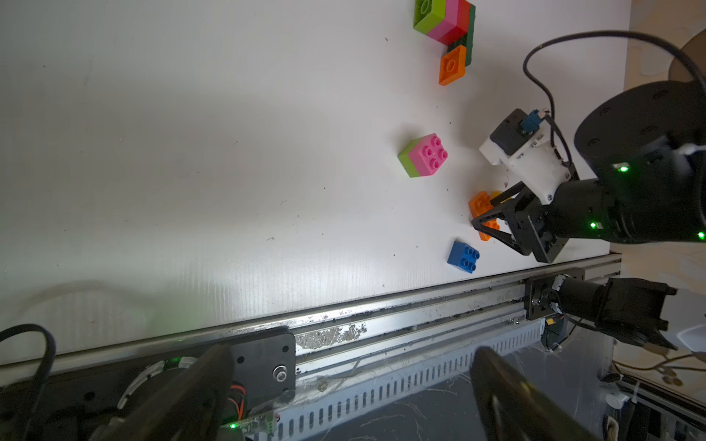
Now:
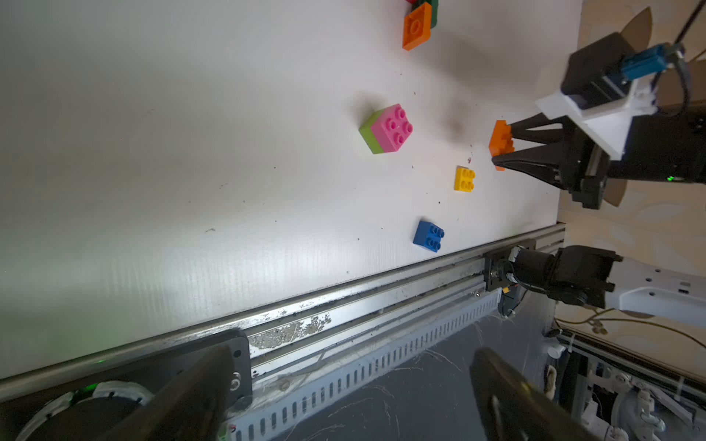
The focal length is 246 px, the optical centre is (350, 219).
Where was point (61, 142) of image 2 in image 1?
[176, 166]
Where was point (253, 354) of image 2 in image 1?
[297, 352]
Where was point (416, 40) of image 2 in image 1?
[451, 77]
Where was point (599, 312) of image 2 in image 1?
[670, 358]
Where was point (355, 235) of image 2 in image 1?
[392, 251]
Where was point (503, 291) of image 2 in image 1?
[547, 322]
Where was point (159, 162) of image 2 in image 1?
[238, 182]
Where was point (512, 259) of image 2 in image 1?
[556, 288]
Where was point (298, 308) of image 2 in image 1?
[337, 315]
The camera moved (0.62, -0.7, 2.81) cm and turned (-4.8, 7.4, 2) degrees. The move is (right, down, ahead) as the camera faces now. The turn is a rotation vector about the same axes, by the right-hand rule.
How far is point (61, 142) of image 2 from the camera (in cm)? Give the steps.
In image 1: (176, 166)
Lens distortion: small
Corrected for the turn = (176, 166) rotated by (4.8, -7.4, -2) degrees = (116, 144)
Shift in x = 116 − 61 = 55 px
Pixels from centre = 116 − 350 = -234 px
Depth = (focal length × move right − pixels from centre × move ahead) / shift = (246 × 0.62 − (-234) × 2.81) / 55 = (152.52 − (-657.54)) / 55 = 810.06 / 55 = 14.7 cm
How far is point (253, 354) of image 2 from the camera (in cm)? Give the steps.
In image 1: (297, 352)
Lens distortion: small, but non-square pixels can throw off triangulation
Estimated depth ≈ 22.7 cm
